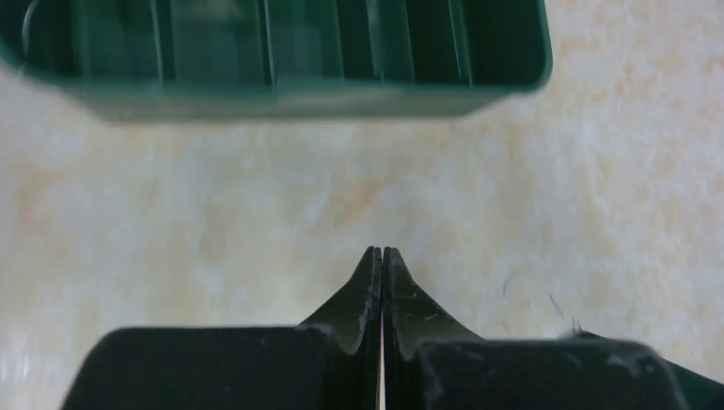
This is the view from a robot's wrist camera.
Give me the range from the camera to the dark green plastic divided crate located at (260, 97). Answer in cm.
Answer: 22.2 centimeters
Guess how far the surface at (420, 0) is from the lens. Answer in cm.
Answer: 30.5 centimeters
How far from the camera would you say the surface at (674, 15) is (cm)?
Answer: 43.0 centimeters
Find the distance between the surface at (318, 250) and the camera. Answer in cm.
Answer: 29.3 centimeters
